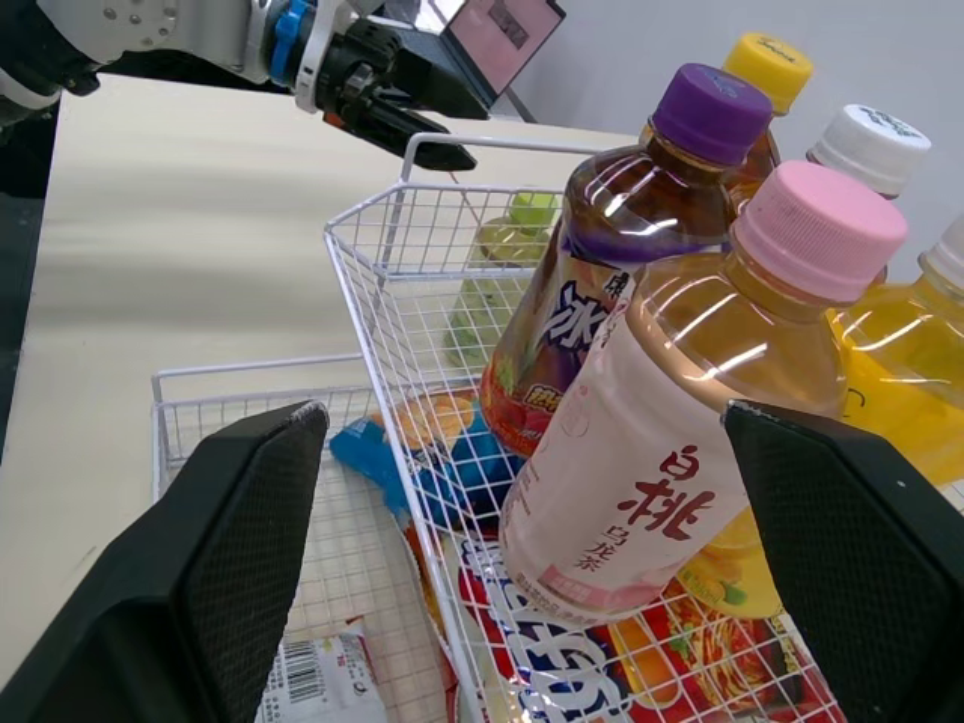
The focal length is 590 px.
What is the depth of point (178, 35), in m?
0.323
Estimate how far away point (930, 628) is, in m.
0.059
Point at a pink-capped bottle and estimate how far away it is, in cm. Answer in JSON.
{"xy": [627, 485], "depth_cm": 15.3}
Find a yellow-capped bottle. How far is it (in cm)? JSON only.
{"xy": [901, 335], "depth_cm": 16.1}
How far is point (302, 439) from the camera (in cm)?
9.0
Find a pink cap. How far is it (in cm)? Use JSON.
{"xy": [815, 226], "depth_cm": 11.8}
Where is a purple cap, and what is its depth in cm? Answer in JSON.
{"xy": [711, 112], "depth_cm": 16.1}
